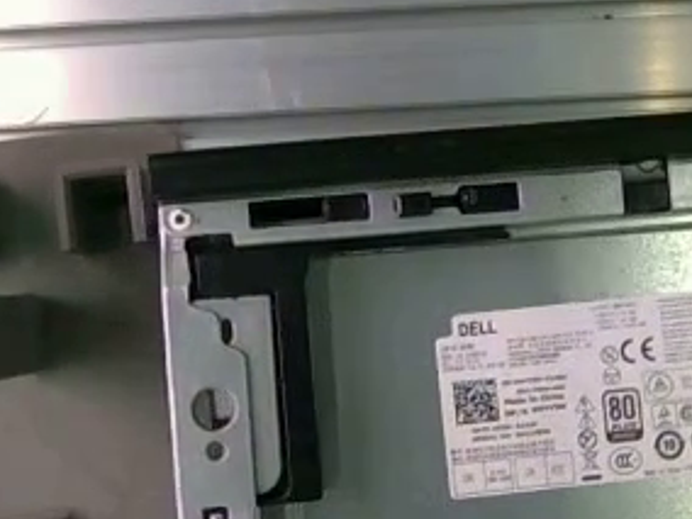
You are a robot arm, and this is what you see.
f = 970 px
1. how far away is the spot at pixel (x=130, y=498) from the camera in this shot
37.0 cm
2. Could you estimate how far the spot at pixel (x=320, y=210) is from the camera?
21.6 cm
3. Determine whether the spot at pixel (x=67, y=52) or the spot at pixel (x=481, y=459) is closer to the camera.
The spot at pixel (x=481, y=459)
4. Out of the spot at pixel (x=222, y=269) and the spot at pixel (x=447, y=45), which is closer in?
The spot at pixel (x=222, y=269)
5. How much distance lies between the spot at pixel (x=481, y=459) and the spot at pixel (x=130, y=498), point to point?
19.2 cm
